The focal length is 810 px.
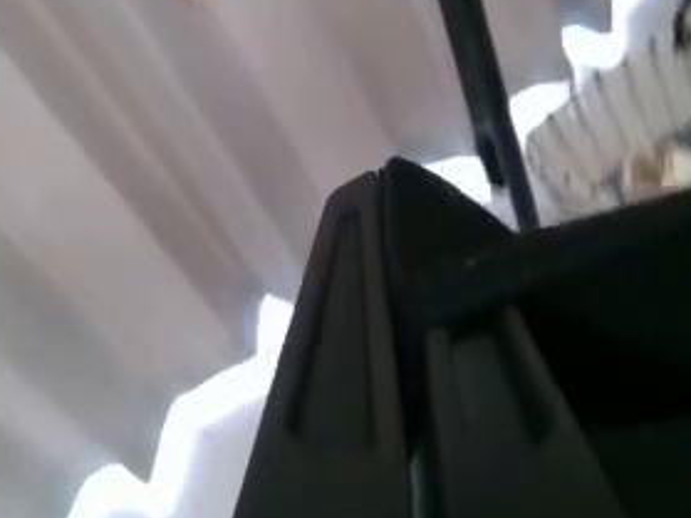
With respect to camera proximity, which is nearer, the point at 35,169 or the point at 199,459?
the point at 35,169

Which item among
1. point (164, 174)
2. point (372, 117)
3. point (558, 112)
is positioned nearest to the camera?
point (558, 112)

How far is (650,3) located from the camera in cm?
165.5

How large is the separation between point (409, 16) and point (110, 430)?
33.69 inches

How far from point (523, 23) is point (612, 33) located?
208mm

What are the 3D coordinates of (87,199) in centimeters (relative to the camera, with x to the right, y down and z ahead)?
(-36.2, -8.4, 112.6)

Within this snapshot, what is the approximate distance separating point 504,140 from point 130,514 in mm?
847

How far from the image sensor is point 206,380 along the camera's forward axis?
138.1 cm

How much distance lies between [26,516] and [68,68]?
720mm

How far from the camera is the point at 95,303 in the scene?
4.027 feet

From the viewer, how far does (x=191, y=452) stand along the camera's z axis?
1.302 meters

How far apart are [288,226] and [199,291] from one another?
18.7 centimetres

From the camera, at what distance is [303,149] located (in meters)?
1.349

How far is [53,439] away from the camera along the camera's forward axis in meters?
1.276

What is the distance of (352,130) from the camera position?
140.4 centimetres

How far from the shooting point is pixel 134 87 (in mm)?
1103

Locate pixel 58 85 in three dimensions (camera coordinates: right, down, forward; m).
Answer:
(-0.373, -0.226, 1.028)

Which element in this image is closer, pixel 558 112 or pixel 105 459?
pixel 558 112

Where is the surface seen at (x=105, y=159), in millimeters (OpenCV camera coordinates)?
(-336, -140, 1119)

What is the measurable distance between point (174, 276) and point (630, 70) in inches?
29.14

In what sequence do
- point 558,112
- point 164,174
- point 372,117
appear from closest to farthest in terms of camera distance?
point 558,112, point 164,174, point 372,117

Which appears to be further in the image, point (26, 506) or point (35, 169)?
point (26, 506)

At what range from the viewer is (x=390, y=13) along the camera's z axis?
1.349m
